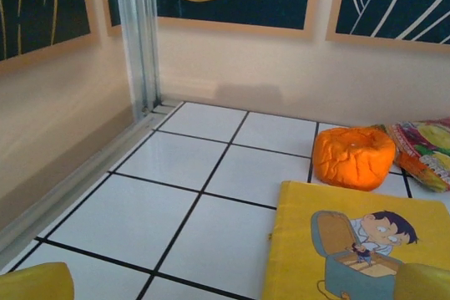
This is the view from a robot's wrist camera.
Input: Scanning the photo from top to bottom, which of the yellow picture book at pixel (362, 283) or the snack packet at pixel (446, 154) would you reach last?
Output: The yellow picture book.
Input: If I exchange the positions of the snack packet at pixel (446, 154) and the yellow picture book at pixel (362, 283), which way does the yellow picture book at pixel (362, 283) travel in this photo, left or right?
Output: Right.
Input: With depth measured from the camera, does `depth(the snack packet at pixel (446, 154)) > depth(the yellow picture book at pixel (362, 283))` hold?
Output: Yes.
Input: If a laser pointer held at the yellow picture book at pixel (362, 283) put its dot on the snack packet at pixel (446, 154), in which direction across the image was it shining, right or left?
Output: Right.
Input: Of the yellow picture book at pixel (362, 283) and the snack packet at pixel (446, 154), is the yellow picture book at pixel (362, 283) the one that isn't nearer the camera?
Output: No.
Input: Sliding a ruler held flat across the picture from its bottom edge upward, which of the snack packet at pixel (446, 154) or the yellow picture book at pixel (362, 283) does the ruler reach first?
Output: The yellow picture book.
